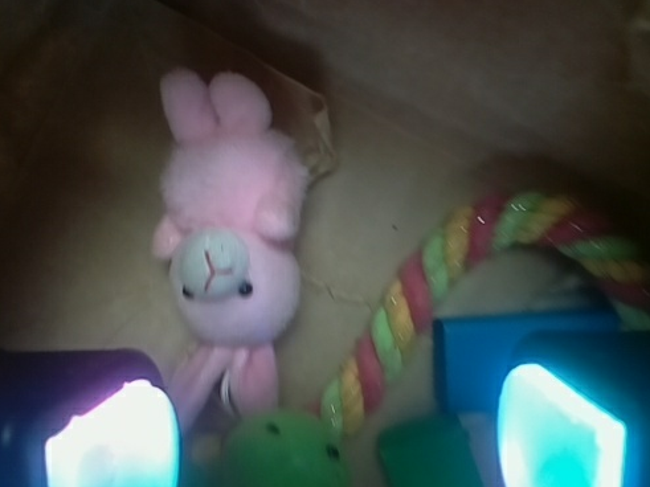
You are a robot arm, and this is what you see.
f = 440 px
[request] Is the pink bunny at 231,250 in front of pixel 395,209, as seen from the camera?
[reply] yes
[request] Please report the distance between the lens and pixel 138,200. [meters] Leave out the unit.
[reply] 0.148
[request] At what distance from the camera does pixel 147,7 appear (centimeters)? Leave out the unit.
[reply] 14.5
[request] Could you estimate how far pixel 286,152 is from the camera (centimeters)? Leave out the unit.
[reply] 12.5
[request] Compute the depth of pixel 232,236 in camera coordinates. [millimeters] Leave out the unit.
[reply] 113
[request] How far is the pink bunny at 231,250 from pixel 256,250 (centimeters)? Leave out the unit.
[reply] 0.8
